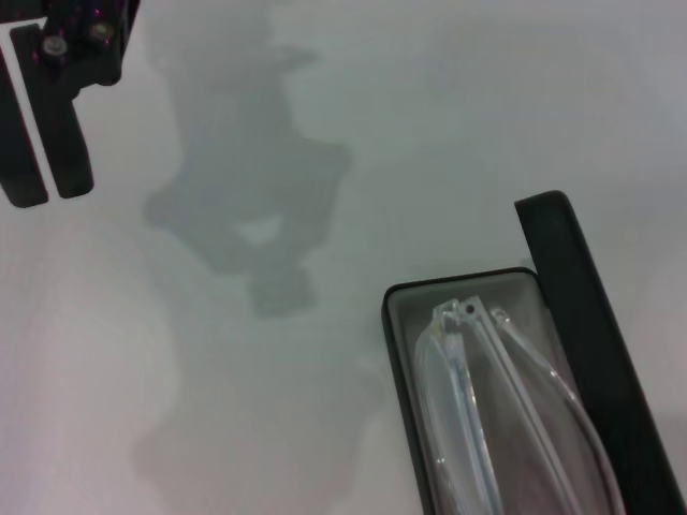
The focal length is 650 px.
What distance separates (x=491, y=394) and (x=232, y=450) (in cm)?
10.2

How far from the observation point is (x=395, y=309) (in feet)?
0.907

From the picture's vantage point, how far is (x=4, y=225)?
0.285 meters

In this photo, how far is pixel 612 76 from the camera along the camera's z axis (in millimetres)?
354

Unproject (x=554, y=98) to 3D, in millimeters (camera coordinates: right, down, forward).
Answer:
(107, -85, 344)

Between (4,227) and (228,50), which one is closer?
(4,227)

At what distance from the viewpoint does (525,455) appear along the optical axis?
247mm

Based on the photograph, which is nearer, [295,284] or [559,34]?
[295,284]

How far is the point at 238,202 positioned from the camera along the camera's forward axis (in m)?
0.300

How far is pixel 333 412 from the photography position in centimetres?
25.8

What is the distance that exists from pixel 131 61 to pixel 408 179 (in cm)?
15.5

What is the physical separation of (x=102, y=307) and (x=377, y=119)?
0.520ft

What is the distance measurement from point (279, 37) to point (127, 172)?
0.113 metres

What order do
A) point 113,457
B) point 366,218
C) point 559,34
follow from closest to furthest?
point 113,457, point 366,218, point 559,34

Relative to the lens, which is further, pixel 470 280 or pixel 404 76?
pixel 404 76

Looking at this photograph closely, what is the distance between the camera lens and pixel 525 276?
0.941ft

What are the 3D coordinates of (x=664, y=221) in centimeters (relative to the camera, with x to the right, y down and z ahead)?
(15.0, -1.8, 31.3)

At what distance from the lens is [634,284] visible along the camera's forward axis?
11.68 inches

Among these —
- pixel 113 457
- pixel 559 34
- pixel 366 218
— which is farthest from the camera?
pixel 559 34

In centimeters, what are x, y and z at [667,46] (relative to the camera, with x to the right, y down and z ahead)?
(17.7, -11.9, 36.7)

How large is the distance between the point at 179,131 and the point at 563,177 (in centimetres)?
18.8

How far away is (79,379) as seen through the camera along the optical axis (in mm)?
257

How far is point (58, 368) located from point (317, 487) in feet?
0.366
